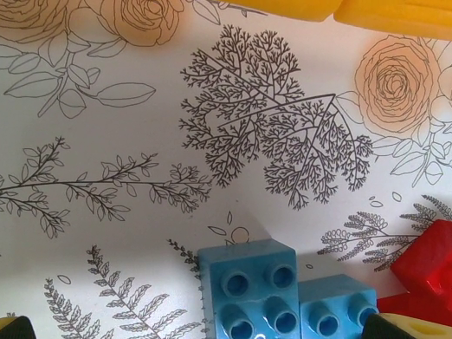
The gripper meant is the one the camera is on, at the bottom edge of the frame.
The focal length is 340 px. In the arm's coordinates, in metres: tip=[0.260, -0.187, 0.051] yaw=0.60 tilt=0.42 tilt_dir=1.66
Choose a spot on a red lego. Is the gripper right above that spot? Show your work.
Red lego: pixel (429, 268)
Going straight down, the gripper lands at: (175, 288)
Offset right in the picture ≈ 0.100 m
Offset up in the picture ≈ 0.004 m
Picture right, in the arm's axes = (cos(yaw), sin(yaw)) = (cos(0.60), sin(0.60)) = (0.825, 0.565)
Picture up, in the arm's axes = (-sin(yaw), cos(yaw)) = (-0.565, 0.825)
Move = offset right × picture right + offset up × picture up = 0.100 × (0.825, 0.565) + 0.004 × (-0.565, 0.825) = (0.080, 0.060) m
Target = tip + move = (0.260, -0.187) + (0.080, 0.060) = (0.340, -0.127) m
Distance to move = √(0.080² + 0.060²) = 0.100 m
Lined up (within 0.02 m)? 0.100 ≥ 0.02, so no
